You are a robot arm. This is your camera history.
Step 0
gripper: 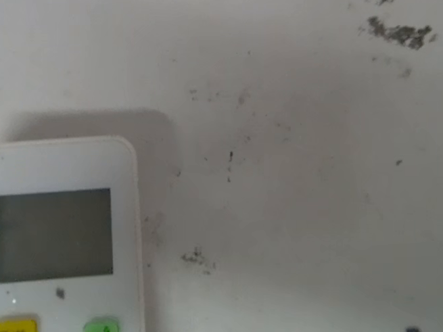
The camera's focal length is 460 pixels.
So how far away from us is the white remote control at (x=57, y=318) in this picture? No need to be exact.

0.14 m.

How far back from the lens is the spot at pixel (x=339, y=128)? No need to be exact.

0.18 m.

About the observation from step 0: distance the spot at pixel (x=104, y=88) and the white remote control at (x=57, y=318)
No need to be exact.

0.07 m.

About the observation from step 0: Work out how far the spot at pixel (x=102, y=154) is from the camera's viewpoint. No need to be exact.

0.15 m.

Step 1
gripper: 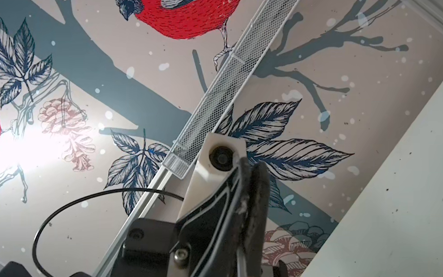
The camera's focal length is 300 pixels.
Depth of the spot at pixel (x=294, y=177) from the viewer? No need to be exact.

0.68 m.

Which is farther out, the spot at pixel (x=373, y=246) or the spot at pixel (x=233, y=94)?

The spot at pixel (x=233, y=94).

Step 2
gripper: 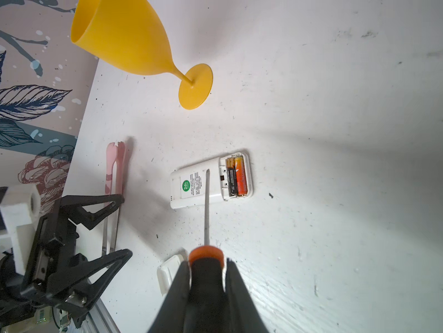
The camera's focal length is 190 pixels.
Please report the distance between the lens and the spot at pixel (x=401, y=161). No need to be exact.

0.16 m.

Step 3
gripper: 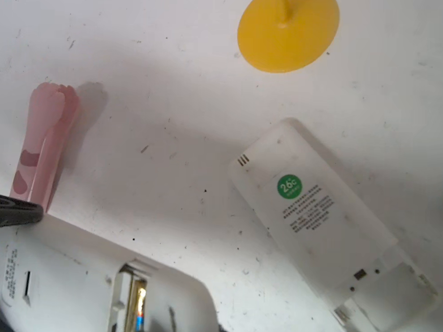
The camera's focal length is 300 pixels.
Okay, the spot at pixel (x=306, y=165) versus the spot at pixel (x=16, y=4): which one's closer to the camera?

The spot at pixel (x=306, y=165).

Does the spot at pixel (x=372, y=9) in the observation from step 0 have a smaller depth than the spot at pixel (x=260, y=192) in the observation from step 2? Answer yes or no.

Yes.

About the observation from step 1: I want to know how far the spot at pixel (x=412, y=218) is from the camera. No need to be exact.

0.42 m.

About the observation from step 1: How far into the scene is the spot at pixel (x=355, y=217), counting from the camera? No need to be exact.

0.56 m.

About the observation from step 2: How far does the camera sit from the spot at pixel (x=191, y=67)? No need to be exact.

0.32 m.

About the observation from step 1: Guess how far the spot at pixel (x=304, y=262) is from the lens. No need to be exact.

0.70 m.

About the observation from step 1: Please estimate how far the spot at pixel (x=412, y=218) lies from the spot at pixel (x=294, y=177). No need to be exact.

0.28 m.

